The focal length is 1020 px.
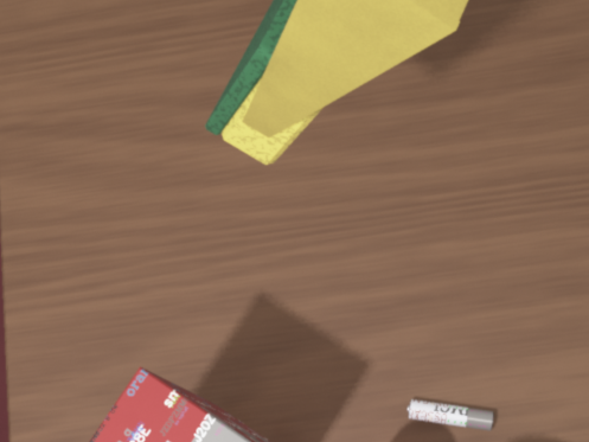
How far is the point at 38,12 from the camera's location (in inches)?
25.40

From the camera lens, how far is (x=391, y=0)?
0.739ft

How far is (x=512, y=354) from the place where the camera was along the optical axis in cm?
55.1

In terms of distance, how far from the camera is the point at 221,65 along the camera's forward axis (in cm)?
61.9

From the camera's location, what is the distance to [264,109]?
31.2 cm

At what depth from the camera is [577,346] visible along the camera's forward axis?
0.55 meters

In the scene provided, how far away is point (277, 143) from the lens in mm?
344

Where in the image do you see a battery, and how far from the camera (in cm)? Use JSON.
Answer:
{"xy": [450, 415], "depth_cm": 53.6}
